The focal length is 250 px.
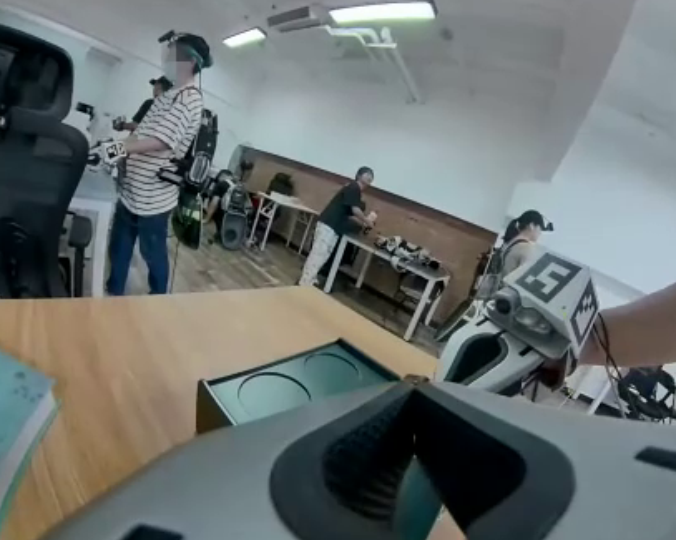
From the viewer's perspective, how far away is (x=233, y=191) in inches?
128.81

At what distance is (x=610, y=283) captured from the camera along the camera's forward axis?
170.9 cm

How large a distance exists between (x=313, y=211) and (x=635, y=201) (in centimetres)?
427.1

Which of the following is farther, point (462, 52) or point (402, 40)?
point (402, 40)

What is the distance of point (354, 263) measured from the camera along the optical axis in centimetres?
361.6

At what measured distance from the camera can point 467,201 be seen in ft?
8.81

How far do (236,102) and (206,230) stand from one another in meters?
3.10

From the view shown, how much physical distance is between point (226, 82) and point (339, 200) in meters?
4.10

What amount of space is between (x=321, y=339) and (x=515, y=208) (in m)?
2.58

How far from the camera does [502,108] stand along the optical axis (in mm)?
2345

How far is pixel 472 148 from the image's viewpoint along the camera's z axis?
8.556 ft

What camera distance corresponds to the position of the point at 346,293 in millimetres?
3219

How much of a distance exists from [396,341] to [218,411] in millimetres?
526

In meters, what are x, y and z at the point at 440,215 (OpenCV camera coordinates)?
(1.269, -0.699, 2.915)

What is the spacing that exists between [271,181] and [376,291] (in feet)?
8.70

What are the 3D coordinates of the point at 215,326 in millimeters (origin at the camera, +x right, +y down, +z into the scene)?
(-238, 107, 481)

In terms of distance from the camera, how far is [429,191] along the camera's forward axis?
2964 mm

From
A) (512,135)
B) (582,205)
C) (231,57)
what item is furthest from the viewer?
(231,57)

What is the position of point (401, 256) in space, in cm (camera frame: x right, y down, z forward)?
(62.3, -13.3, 244.9)

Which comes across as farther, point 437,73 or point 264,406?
point 437,73

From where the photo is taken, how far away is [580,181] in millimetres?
1834

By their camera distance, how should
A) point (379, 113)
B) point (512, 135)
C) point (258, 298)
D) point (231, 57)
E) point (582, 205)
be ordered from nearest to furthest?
point (258, 298) → point (582, 205) → point (512, 135) → point (379, 113) → point (231, 57)

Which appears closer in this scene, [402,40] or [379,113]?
[402,40]
